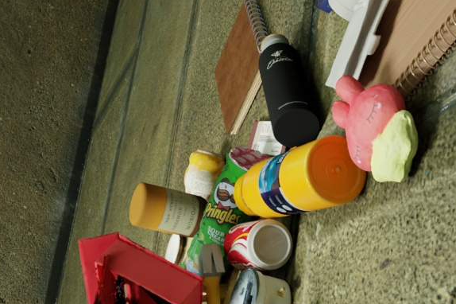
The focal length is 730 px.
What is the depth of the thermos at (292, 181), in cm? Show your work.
Edge pixels: (237, 207), (353, 162)
Actual size across the line of sight ≈ 15.0 cm
Size in pixels = √((353 − 237)² + (207 − 162)²) = 124 px
Depth = focal length × actual size ÷ size in pixels = 730 × 15.0 ÷ 124 = 88.3 cm
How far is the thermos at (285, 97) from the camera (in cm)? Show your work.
Edge pixels: (275, 33), (301, 145)
Actual size across the line of sight ≈ 15.7 cm
Size in pixels = √((301 − 275)² + (145 − 33)²) = 115 px
Depth = focal length × actual size ÷ size in pixels = 730 × 15.7 ÷ 115 = 99.7 cm
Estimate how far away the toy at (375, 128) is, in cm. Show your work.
Edge pixels: (348, 75), (396, 182)
Actual size across the line of sight ≈ 11.7 cm
Size in pixels = √((396 − 348)² + (182 − 75)²) = 117 px
Depth = focal length × actual size ÷ size in pixels = 730 × 11.7 ÷ 117 = 73.0 cm
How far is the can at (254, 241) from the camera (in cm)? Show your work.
Edge pixels: (223, 244), (293, 244)
Actual size across the line of sight ≈ 9.1 cm
Size in pixels = 293 − 223 = 70 px
Depth = focal length × actual size ÷ size in pixels = 730 × 9.1 ÷ 70 = 94.9 cm
